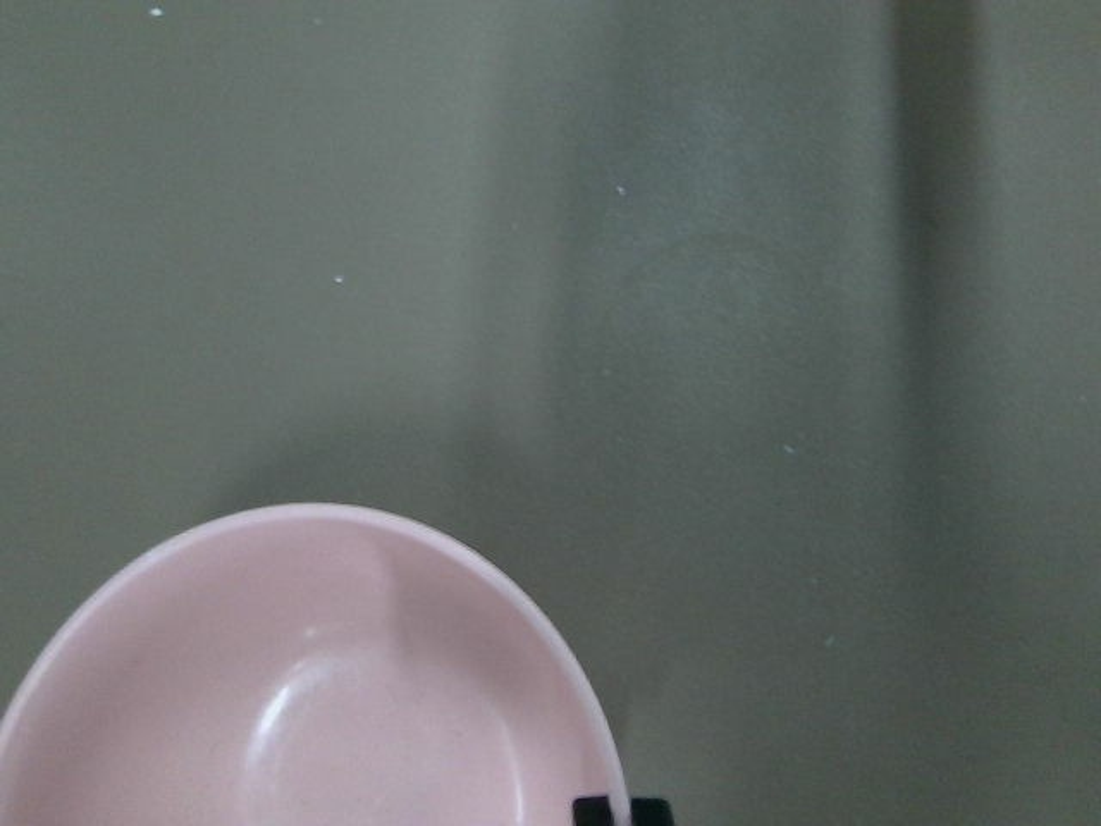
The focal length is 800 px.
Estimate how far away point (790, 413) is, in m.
0.221
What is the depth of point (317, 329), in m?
0.245
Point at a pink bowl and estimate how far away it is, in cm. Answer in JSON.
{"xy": [300, 663], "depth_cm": 20.4}
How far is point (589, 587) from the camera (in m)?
0.217
